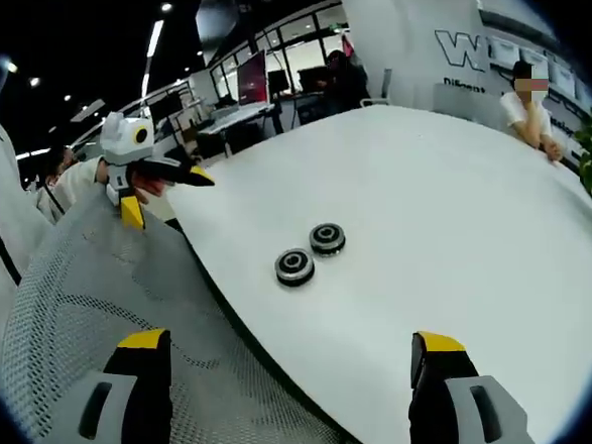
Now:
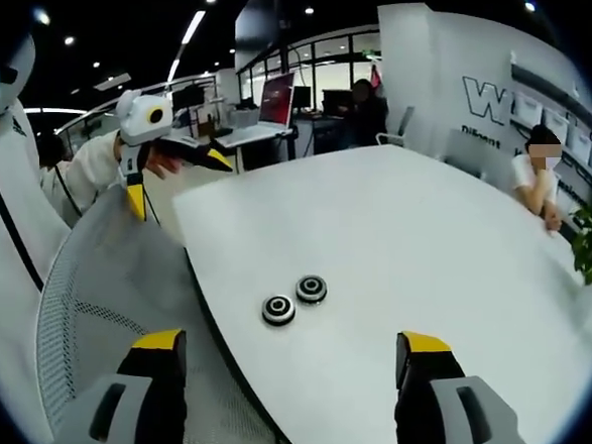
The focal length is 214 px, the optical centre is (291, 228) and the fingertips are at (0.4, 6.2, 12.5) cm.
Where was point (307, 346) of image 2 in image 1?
[329, 305]
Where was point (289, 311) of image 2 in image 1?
[307, 266]
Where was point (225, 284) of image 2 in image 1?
[230, 257]
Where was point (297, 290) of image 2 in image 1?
[311, 241]
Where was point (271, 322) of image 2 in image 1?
[287, 282]
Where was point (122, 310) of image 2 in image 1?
[110, 299]
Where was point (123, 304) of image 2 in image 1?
[112, 292]
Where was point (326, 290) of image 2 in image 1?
[344, 236]
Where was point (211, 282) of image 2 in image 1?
[215, 260]
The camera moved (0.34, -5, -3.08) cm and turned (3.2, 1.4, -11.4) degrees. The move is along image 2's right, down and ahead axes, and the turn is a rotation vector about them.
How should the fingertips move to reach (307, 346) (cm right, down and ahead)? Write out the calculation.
Same point in image 1: (329, 305)
Lens distortion: too large to triangulate
Depth by eye ≈ 22.8 cm
Right of the camera ≈ 1.8 cm
Down from the camera ≈ 14.1 cm
Offset = (right, down, depth) − fingertips = (1.8, 14.1, 22.8) − (0.4, 6.2, 12.5) = (1.4, 7.9, 10.3) cm
Is that point where the fingertips would close? no
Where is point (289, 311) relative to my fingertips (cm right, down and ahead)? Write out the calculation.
Same point in image 1: (307, 266)
Lens distortion: too large to triangulate
Depth by eye ≈ 25.4 cm
Right of the camera ≈ -0.2 cm
Down from the camera ≈ 10.5 cm
Offset = (right, down, depth) − fingertips = (-0.2, 10.5, 25.4) − (0.4, 6.2, 12.5) = (-0.6, 4.3, 12.9) cm
Is that point where the fingertips would close? no
